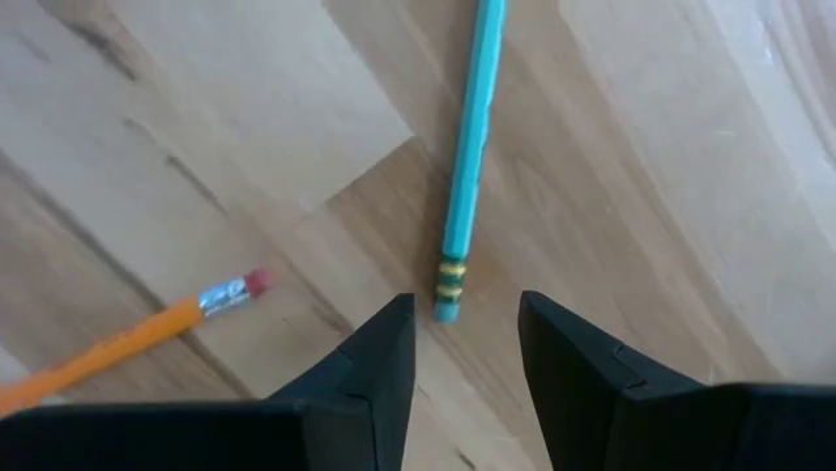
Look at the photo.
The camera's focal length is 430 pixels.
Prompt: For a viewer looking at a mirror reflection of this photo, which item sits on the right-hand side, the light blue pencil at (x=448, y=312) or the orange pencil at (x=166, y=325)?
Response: The orange pencil

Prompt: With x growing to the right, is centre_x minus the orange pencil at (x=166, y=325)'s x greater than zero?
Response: Yes

